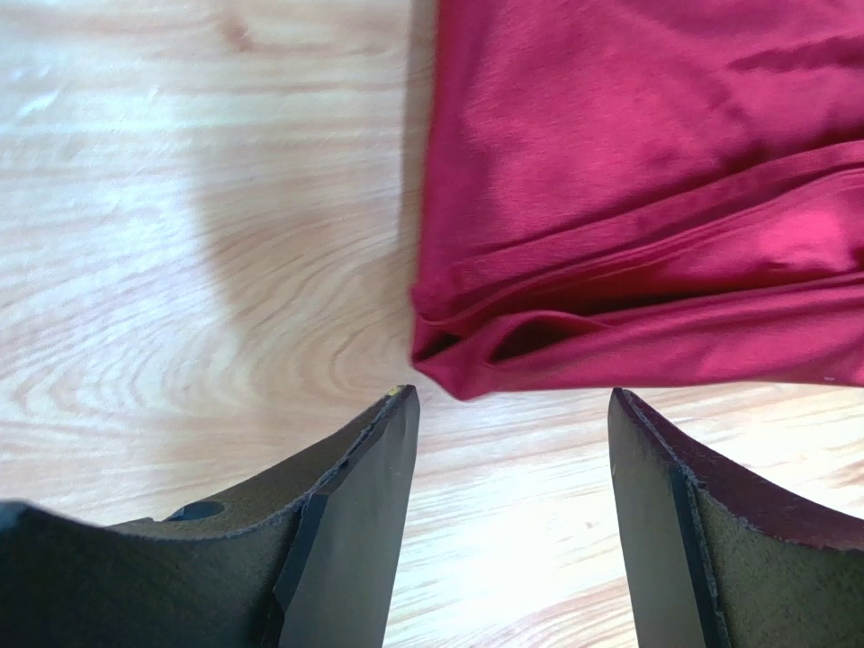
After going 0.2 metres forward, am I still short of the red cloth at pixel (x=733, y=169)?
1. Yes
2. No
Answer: 2. No
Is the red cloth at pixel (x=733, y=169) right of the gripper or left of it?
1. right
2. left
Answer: 1. right
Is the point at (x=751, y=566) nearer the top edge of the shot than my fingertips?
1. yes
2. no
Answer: 2. no
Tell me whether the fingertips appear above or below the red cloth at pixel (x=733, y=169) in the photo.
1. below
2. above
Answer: 1. below
